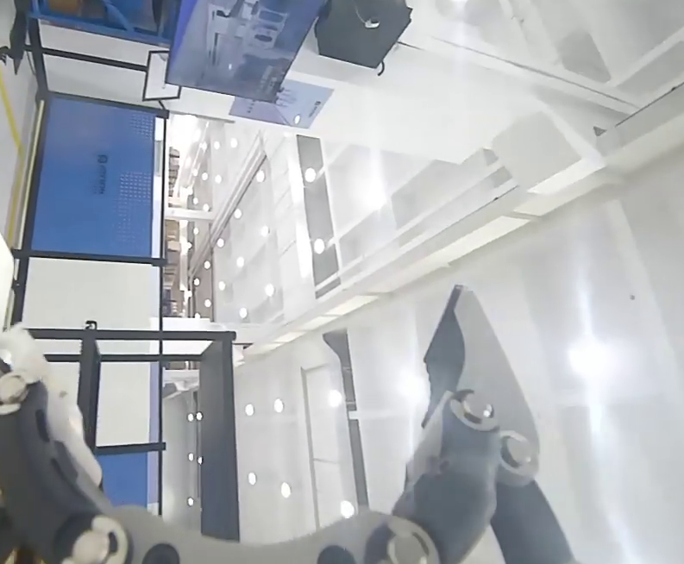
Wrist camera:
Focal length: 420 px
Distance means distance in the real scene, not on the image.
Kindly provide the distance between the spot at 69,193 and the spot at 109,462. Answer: The distance separating the spot at 69,193 and the spot at 109,462 is roughly 2.14 metres.
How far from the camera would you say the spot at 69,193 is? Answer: Measured from the camera, the spot at 69,193 is 2.99 metres away.
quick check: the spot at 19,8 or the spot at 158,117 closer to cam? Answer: Looking at the spot at 19,8 and the spot at 158,117, what sits nearer the lens is the spot at 19,8.
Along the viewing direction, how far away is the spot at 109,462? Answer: The spot at 109,462 lies at roughly 2.62 metres from the camera.
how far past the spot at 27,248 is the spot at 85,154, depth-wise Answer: The camera's distance to the spot at 85,154 is greater than its distance to the spot at 27,248 by 0.42 metres.
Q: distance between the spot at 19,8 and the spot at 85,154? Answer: From the spot at 19,8 to the spot at 85,154 it is 1.27 metres.
